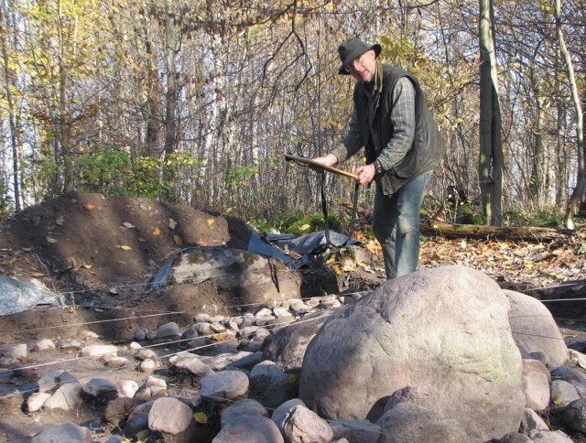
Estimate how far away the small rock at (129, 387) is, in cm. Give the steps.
Edges: (118, 388), (138, 388)
Actual size ≈ 10.7 cm
Apparent size = 138 − 118 = 20 px
Focal length ≈ 580 px
Distance = focal length × actual size ÷ apparent size = 580 × 10.7 ÷ 20 = 310.3 cm
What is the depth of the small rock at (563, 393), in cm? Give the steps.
Edges: (550, 396), (580, 396)
Actual size ≈ 14.4 cm
Apparent size = 580 − 550 = 30 px
Distance = focal length × actual size ÷ apparent size = 580 × 14.4 ÷ 30 = 278.4 cm
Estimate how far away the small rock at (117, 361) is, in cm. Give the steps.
Edges: (104, 362), (128, 361)
Actual size ≈ 15.8 cm
Apparent size = √((128 − 104)² + (362 − 361)²) = 24 px
Distance = focal length × actual size ÷ apparent size = 580 × 15.8 ÷ 24 = 381.8 cm
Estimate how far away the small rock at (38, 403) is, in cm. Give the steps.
Edges: (45, 392), (28, 412)
Actual size ≈ 13.0 cm
Apparent size = √((45 − 28)² + (412 − 392)²) = 26 px
Distance = focal length × actual size ÷ apparent size = 580 × 13.0 ÷ 26 = 290.0 cm
